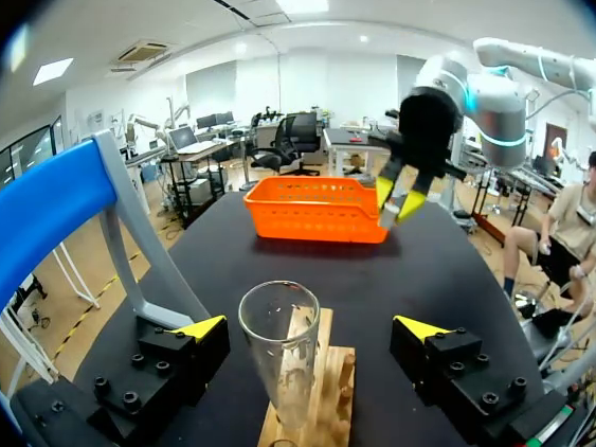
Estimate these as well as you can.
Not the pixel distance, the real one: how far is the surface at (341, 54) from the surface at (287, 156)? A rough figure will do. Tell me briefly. Around 12 feet.
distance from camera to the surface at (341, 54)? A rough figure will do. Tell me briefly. The surface at (341, 54) sits about 13 feet away.
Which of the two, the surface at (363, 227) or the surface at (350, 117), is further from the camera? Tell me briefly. The surface at (350, 117) is further away.
